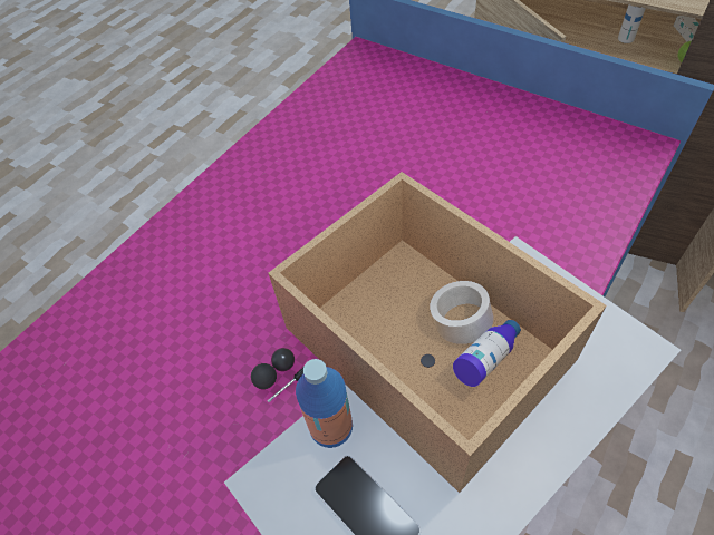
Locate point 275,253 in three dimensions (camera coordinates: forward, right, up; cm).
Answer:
(111.2, -16.2, 2.8)

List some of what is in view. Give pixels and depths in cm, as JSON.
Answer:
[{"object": "bottle", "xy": [325, 404], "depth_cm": 75.6}, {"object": "phone", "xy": [363, 502], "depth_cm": 81.6}, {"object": "ball", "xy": [282, 359], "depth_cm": 93.0}]

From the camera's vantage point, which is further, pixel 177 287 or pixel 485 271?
pixel 177 287

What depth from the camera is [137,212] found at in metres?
2.41

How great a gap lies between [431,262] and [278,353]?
34.0 cm

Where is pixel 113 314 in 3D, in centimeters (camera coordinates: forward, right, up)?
(105.2, -45.6, -8.9)

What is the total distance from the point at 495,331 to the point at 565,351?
155mm

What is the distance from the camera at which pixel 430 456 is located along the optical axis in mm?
819

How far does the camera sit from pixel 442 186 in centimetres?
118.9

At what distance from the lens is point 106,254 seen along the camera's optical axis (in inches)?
89.96

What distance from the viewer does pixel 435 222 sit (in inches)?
38.39

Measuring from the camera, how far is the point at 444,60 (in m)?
1.43

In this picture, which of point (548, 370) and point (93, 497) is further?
point (93, 497)

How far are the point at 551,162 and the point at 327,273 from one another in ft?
1.89

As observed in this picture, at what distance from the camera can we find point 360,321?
39.47 inches

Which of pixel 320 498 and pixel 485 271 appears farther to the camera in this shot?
pixel 485 271

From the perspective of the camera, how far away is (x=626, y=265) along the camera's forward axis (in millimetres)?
2081

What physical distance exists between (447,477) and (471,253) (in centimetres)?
36.1
